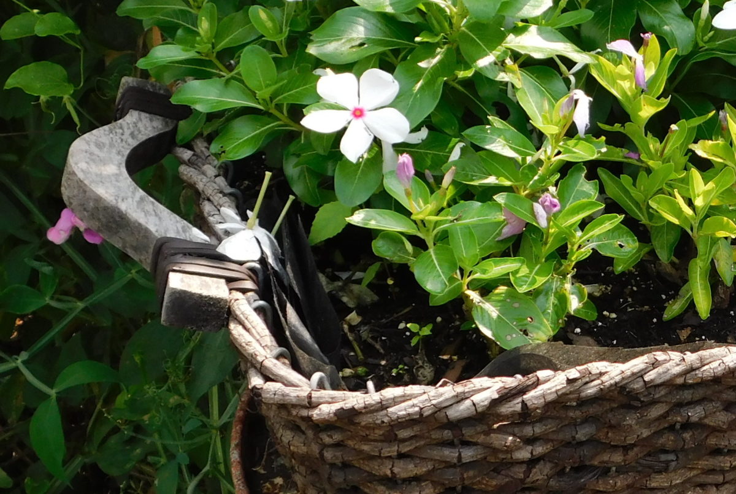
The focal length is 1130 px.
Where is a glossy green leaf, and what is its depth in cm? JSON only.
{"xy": [357, 36], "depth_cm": 48.6}
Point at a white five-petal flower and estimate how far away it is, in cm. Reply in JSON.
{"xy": [359, 110], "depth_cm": 46.3}
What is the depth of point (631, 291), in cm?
56.0
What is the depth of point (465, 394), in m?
0.397
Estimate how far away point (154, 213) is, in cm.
49.4
